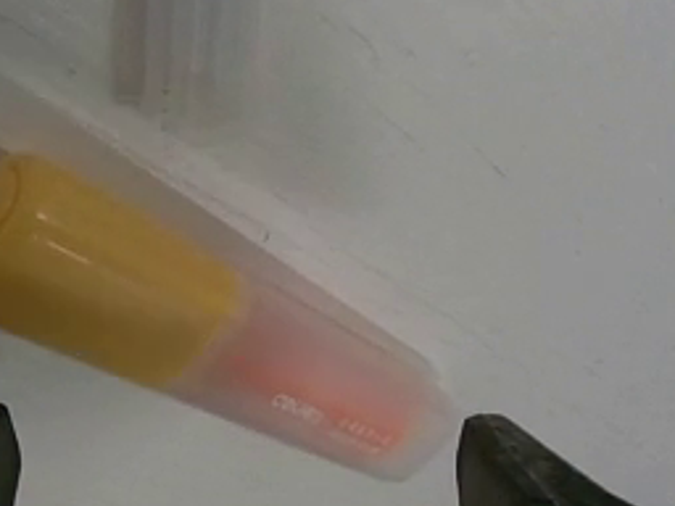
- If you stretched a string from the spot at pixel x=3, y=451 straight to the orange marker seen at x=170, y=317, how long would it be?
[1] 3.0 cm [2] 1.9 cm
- 1
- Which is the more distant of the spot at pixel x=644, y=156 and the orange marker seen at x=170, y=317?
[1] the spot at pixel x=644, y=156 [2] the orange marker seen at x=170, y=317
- 1
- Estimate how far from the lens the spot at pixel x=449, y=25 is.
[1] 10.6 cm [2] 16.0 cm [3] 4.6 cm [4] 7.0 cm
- 2
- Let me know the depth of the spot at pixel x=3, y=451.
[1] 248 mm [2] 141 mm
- 2
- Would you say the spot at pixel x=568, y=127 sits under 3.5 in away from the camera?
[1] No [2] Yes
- 1
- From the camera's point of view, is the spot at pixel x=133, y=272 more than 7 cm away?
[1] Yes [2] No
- 1
